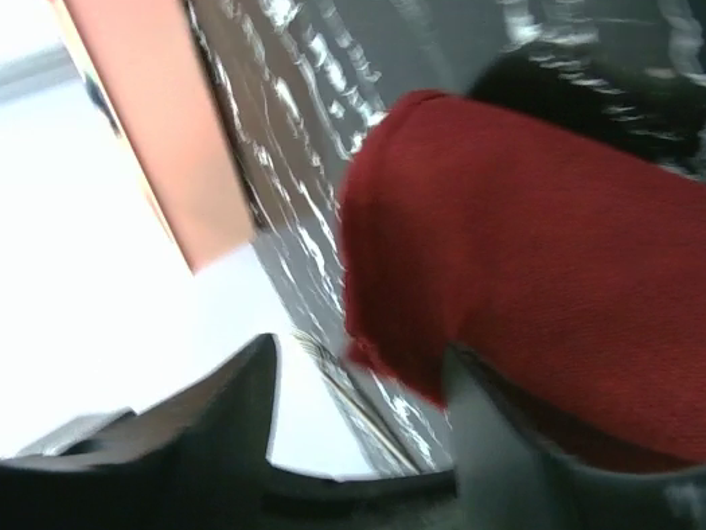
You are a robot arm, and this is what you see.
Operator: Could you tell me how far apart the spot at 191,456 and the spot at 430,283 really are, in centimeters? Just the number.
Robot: 9.1
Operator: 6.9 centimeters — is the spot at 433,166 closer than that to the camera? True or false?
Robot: false
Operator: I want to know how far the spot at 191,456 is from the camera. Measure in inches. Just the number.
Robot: 3.2
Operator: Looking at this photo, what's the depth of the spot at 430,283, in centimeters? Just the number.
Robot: 15.3
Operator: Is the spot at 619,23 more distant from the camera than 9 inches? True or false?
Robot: false
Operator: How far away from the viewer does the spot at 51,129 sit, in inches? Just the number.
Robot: 25.6
